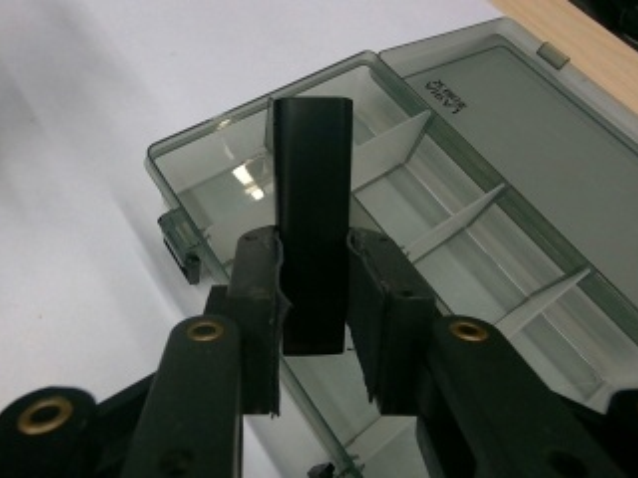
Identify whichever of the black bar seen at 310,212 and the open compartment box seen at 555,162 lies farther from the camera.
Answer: open compartment box
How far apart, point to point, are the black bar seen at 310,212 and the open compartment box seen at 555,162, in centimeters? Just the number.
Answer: 23
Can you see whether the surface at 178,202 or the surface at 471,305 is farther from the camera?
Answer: surface at 471,305
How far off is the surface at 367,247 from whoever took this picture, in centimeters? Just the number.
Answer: 9
